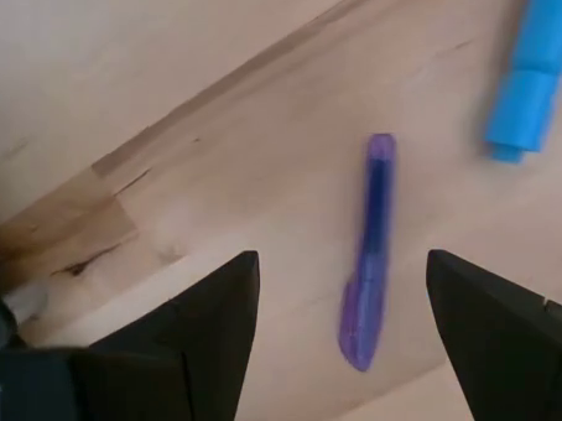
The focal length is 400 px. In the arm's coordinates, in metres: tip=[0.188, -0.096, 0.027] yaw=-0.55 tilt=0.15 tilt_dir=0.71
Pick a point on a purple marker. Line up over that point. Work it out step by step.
Purple marker: pixel (368, 250)
Spot straight below the gripper: (331, 228)
Error right in the image ≈ 0.013 m
Error up in the image ≈ -0.007 m
Image right, in the arm's axes = (cos(yaw), sin(yaw)) = (cos(-0.55), sin(-0.55)) = (0.853, -0.523)
Image up, in the arm's axes = (-sin(yaw), cos(yaw)) = (0.523, 0.853)
Move = error right × image right + error up × image up = 0.013 × (0.853, -0.523) + (-0.007) × (0.523, 0.853) = (0.007, -0.013) m
Target = tip + move = (0.188, -0.096) + (0.007, -0.013) = (0.195, -0.109) m
Length of the move = √(0.007² + (-0.013)²) = 0.015 m
Lined up before the move (within 0.02 m)? 0.015 < 0.02, so yes
